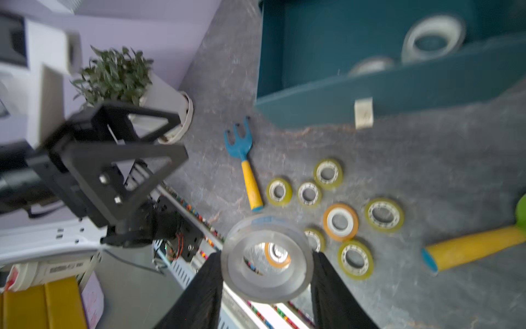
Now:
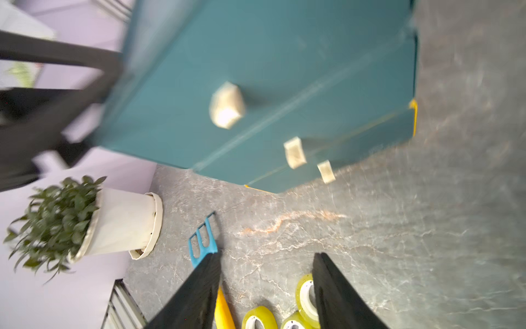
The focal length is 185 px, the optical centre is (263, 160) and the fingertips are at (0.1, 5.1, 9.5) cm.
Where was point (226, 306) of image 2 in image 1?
[252, 176]
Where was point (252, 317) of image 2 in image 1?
[276, 181]
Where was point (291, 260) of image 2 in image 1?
[311, 154]
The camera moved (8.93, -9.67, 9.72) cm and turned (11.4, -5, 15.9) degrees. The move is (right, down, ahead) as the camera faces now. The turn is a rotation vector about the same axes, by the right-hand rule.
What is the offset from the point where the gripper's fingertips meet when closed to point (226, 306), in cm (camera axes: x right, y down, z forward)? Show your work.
In image 1: (252, 176)
Lens distortion: small, but non-square pixels can throw off triangulation
Depth ≈ 27.9 cm
Right of the camera ≈ -5.7 cm
Down from the camera ≈ 20.6 cm
From the fingertips = (right, down, depth) - fingertips = (-5.7, 20.6, 27.9) - (0.1, 5.1, 9.5) = (-5.8, 15.5, 18.4) cm
Between the fingers? no
